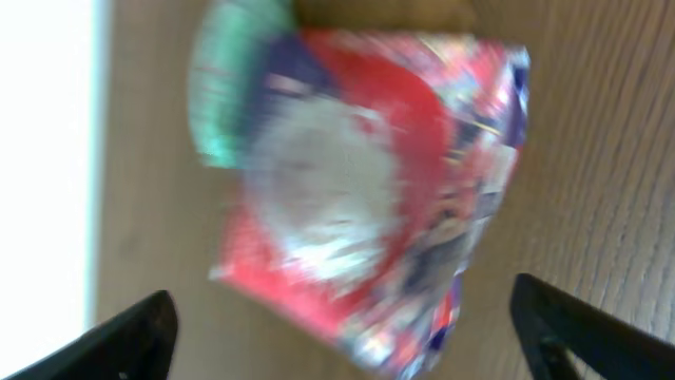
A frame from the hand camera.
Operator: How much reach is still needed along the approach axis to get level with the wrapper located at (348, 253)?
Robot: 1.5 inches along the approach axis.
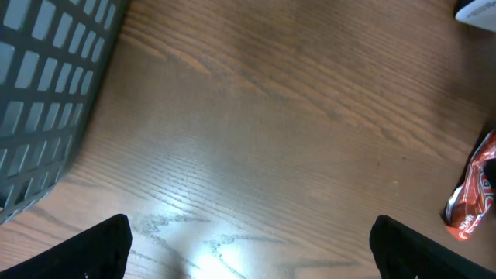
Operator: How much reach is still needed along the approach axis to get level with the wrapper?
Robot: 8.3 inches along the approach axis.
